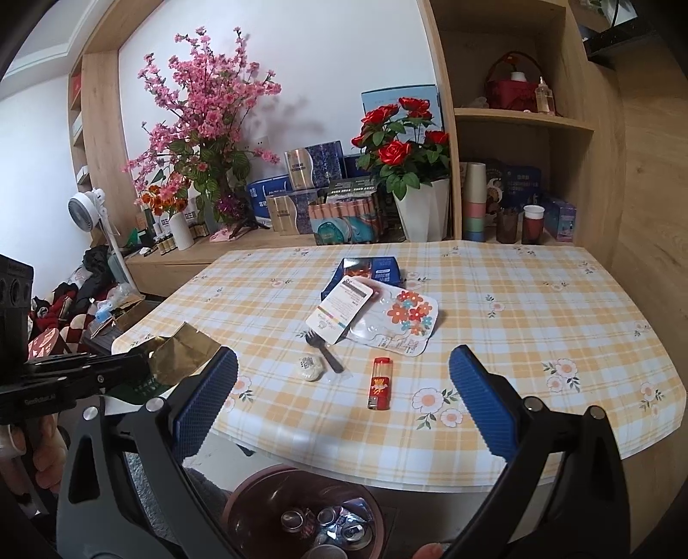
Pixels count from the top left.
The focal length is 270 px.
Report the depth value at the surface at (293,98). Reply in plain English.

The depth of the surface at (293,98) is 93.7 cm.

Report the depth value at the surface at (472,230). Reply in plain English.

The depth of the surface at (472,230) is 66.8 cm.

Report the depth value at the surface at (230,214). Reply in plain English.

The depth of the surface at (230,214) is 116.2 cm.

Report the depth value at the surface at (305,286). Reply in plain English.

The depth of the surface at (305,286) is 58.7 cm.

